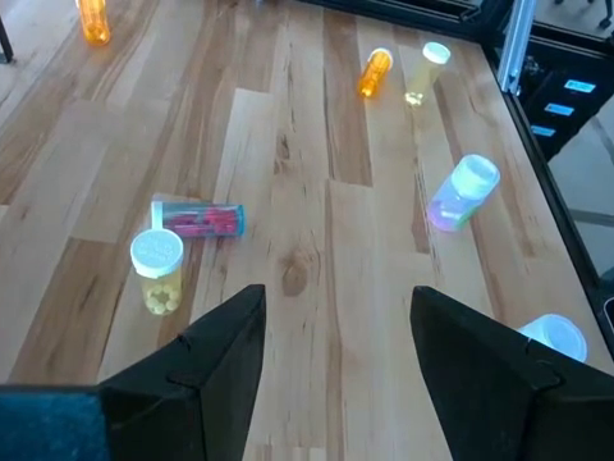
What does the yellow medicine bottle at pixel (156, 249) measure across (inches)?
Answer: Around 0.9 inches across.
